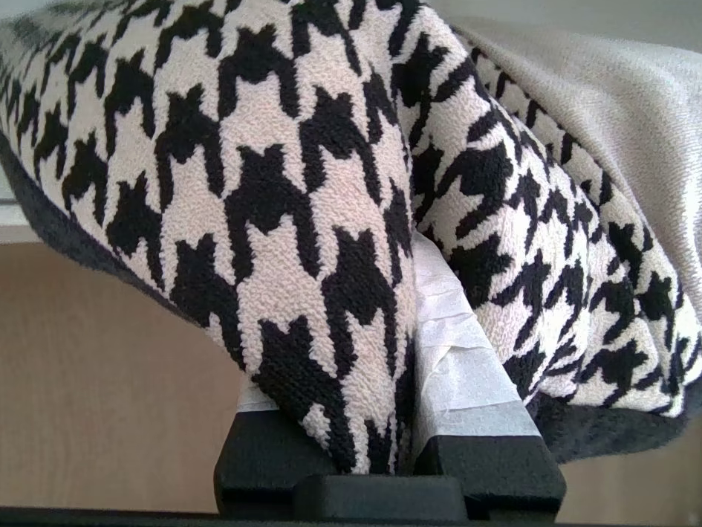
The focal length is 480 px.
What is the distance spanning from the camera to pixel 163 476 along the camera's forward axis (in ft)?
1.789

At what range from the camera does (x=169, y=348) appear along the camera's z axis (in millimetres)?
559

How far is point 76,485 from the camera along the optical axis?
0.484 m

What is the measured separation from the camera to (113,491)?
0.507 meters

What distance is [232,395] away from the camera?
60.8 cm

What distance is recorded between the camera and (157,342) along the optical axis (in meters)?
0.550

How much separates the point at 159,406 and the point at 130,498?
0.103 meters

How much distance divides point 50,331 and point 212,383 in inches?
7.77

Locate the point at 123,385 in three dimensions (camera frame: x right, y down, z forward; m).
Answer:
(-0.255, 0.137, 0.522)

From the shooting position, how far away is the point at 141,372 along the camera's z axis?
0.535 meters

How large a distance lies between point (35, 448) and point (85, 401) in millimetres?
62

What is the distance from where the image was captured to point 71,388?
486 millimetres

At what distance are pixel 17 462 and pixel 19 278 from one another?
0.183m

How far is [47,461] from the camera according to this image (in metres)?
0.468

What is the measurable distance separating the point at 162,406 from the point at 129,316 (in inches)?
4.50

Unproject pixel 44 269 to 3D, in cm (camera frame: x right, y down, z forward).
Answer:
(-31.4, 0.6, 47.3)

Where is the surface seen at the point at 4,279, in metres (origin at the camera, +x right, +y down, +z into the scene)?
(-0.340, 0.016, 0.450)
